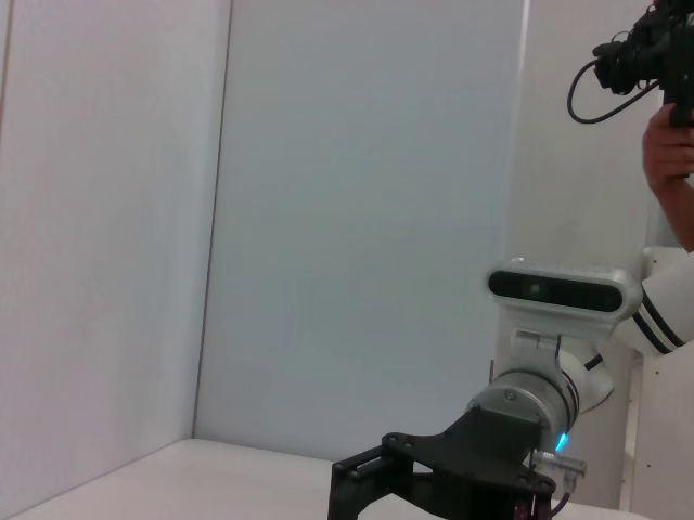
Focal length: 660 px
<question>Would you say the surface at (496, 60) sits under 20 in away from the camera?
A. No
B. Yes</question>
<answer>A</answer>
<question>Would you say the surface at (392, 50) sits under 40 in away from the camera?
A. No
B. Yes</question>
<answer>B</answer>
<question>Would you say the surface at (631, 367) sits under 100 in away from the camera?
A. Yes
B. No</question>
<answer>A</answer>
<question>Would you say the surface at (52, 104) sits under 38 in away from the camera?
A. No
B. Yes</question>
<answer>B</answer>
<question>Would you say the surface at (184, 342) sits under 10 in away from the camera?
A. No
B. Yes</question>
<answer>A</answer>
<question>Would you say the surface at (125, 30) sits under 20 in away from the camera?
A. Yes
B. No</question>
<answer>B</answer>
